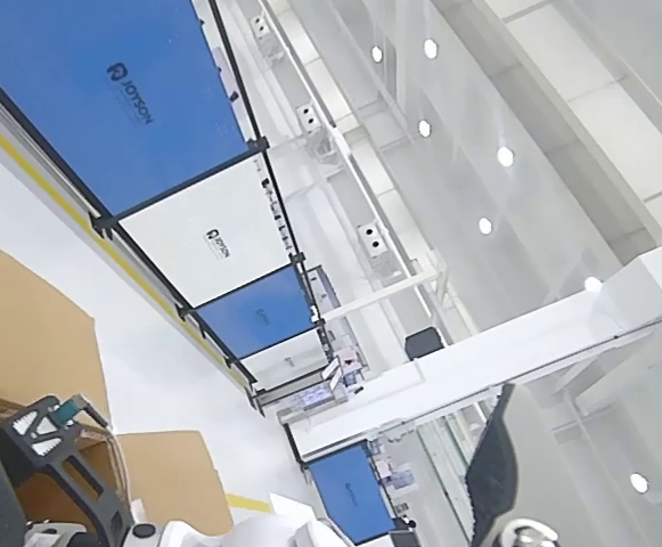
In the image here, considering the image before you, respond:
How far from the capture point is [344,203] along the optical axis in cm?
744.0

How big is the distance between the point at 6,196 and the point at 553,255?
5593 mm

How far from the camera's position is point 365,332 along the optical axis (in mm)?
7060

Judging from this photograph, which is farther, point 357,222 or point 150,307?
point 357,222

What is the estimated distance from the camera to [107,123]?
271.2 centimetres

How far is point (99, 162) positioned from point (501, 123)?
4901 millimetres

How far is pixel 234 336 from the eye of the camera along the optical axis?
188.75 inches

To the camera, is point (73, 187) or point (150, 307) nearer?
point (73, 187)

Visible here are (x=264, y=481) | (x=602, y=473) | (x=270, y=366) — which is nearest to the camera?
(x=264, y=481)

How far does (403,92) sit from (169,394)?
5694mm

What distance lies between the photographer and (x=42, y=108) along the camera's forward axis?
2.482 metres

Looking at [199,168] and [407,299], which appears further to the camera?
[407,299]

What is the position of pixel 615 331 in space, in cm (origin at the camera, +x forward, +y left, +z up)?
(534.4, -253.7, -54.0)

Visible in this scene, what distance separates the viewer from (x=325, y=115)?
7524mm

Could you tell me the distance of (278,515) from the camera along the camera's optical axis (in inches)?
13.80

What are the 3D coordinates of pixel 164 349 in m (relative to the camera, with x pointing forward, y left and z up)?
(3.506, 1.094, -0.492)

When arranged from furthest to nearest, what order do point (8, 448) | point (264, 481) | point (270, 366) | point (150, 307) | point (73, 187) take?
point (270, 366) > point (264, 481) > point (150, 307) > point (73, 187) > point (8, 448)

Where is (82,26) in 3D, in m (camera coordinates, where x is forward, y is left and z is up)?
(2.307, 1.045, 1.055)

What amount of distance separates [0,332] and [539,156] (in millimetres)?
6644

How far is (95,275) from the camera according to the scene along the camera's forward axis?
2.841 metres

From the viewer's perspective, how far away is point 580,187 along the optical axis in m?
6.170

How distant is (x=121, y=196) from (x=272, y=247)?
50.44 inches

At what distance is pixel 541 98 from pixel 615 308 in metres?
2.318
